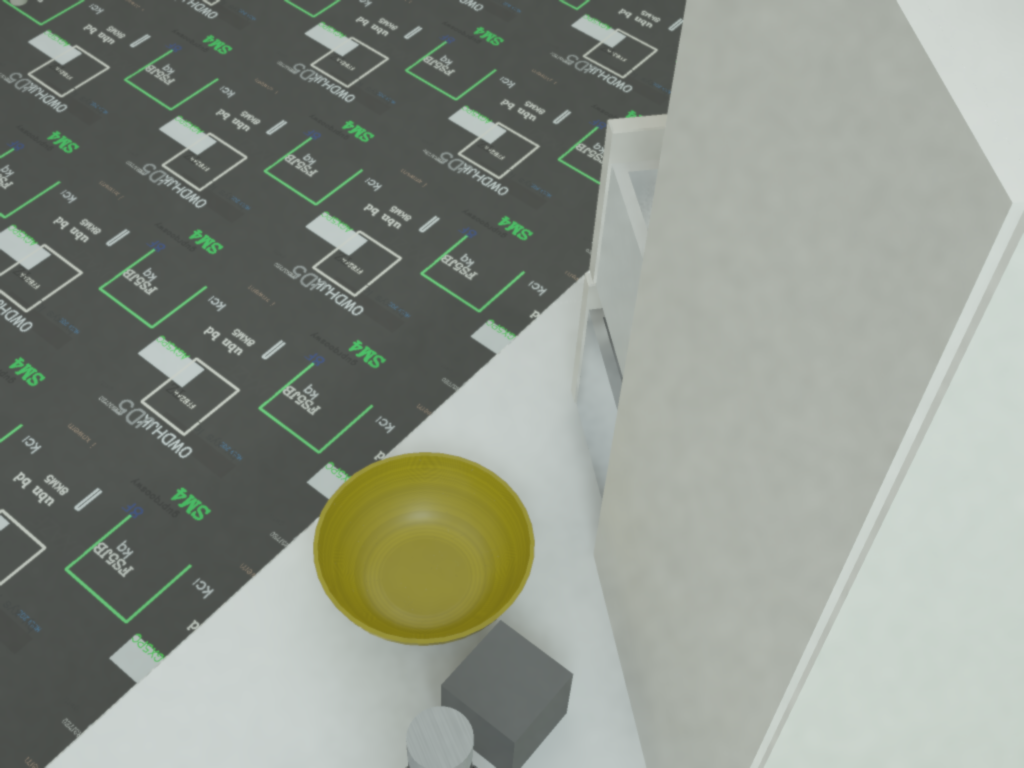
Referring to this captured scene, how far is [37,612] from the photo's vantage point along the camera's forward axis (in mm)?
1548

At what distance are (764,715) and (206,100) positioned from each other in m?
1.75

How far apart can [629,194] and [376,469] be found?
0.27 metres

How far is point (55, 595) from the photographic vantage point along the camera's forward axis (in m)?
1.56

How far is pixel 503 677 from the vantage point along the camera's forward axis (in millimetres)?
801

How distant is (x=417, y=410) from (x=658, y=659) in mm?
1016

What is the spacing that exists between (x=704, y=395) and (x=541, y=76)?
164.7cm

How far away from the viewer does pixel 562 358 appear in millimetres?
1027

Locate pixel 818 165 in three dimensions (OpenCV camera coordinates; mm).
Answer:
(101, -72, 440)

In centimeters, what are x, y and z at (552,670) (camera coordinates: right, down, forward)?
(2.4, 17.3, 80.5)

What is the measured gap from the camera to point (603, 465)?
919mm

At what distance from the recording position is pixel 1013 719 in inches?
23.77

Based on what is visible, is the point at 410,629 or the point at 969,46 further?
the point at 410,629

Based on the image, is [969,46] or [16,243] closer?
[969,46]

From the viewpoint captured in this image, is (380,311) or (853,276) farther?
(380,311)

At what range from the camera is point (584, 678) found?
2.833 feet

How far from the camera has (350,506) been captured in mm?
899
